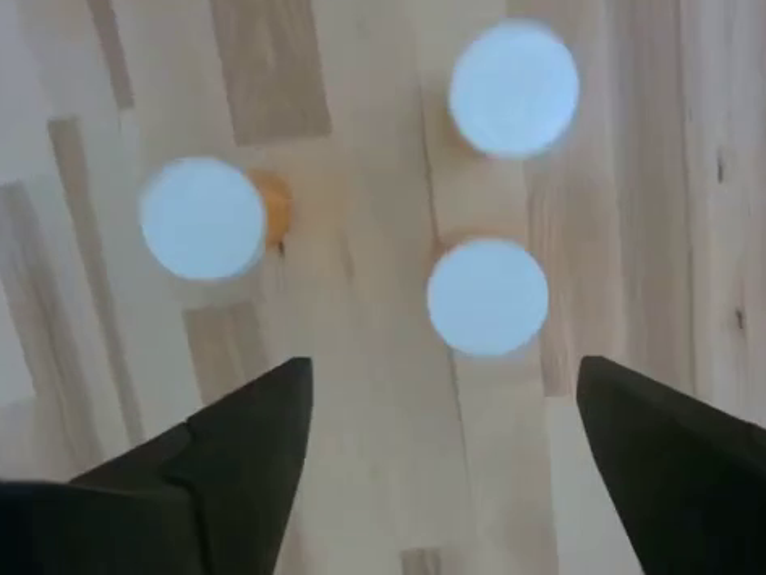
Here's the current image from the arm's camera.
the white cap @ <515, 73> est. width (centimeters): 4.5
